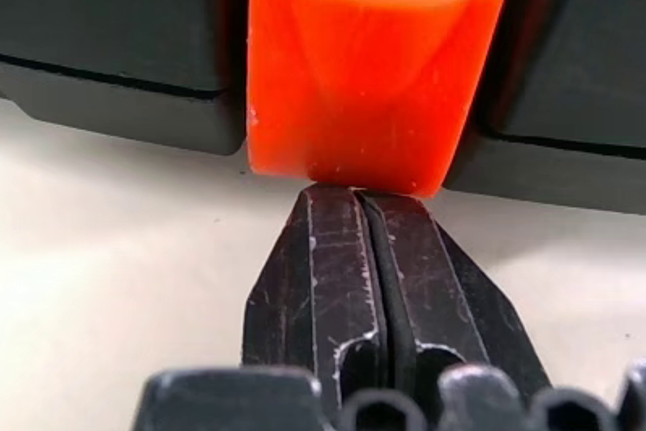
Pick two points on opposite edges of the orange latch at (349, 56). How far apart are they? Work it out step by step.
Actual size ≈ 2.5 cm
Opposite edges: (246, 41), (481, 75)
Size in the image = sqrt((481 - 246)^2 + (75 - 41)^2) = 237 px
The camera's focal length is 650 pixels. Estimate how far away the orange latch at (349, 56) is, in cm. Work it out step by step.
Distance from the camera = focal length * actual size / size in the image = 650 * 2.5 / 237 = 6.9 cm
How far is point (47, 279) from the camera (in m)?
0.105
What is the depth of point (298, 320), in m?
0.065
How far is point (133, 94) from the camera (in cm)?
8.6
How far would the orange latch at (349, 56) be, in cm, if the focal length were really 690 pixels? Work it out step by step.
Distance from the camera = focal length * actual size / size in the image = 690 * 2.5 / 237 = 7.3 cm
